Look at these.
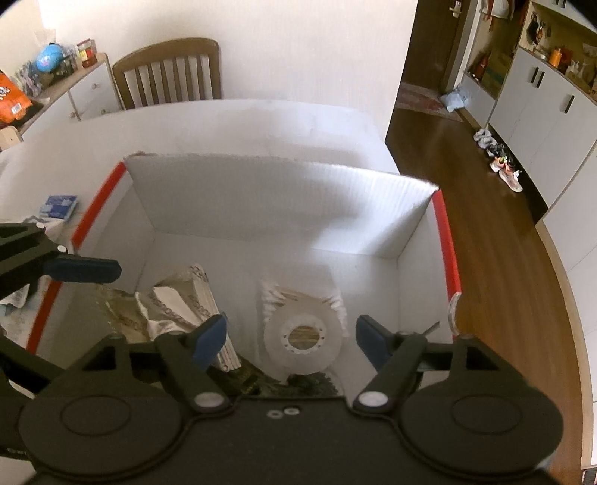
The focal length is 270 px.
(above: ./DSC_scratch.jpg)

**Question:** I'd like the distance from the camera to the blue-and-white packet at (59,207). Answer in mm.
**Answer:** 275 mm

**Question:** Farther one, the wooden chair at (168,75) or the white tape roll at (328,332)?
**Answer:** The wooden chair

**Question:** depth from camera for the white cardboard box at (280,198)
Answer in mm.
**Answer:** 210 mm

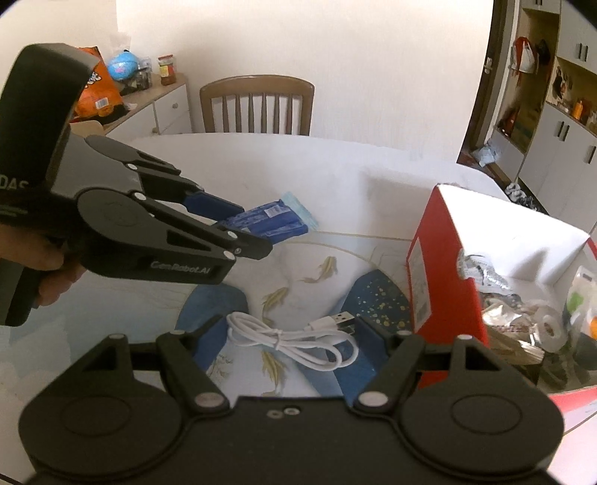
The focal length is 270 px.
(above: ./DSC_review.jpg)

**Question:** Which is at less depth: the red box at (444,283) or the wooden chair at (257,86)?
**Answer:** The red box

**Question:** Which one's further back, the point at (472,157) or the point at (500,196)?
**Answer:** The point at (472,157)

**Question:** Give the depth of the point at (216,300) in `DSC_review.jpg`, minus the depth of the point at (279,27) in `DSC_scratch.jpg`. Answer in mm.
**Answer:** -459 mm

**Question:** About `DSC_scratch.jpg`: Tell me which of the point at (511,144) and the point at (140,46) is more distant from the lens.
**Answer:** The point at (511,144)

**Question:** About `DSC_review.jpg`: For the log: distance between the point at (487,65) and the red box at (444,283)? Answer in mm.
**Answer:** 2764 mm

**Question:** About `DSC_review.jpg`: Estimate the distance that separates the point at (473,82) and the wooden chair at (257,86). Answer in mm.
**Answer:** 845 mm

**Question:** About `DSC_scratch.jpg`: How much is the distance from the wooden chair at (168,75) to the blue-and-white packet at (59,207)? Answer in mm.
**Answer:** 811 mm

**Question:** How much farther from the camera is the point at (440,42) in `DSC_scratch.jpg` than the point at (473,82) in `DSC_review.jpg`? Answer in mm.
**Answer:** 845 mm

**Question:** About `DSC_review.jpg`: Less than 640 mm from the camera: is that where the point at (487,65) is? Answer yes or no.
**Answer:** No

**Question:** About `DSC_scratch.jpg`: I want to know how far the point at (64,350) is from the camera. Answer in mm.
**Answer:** 135 mm

